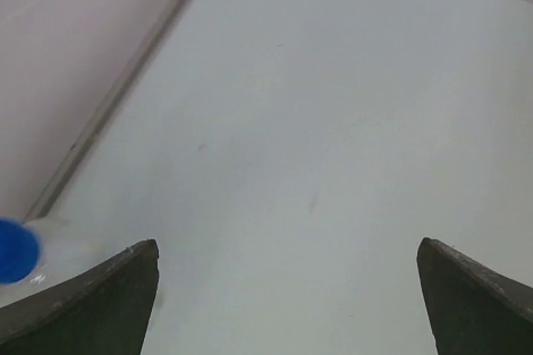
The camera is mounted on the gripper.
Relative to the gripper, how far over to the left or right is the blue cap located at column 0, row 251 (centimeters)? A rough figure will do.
left by 14

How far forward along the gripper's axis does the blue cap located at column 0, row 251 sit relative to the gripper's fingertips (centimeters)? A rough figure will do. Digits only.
4

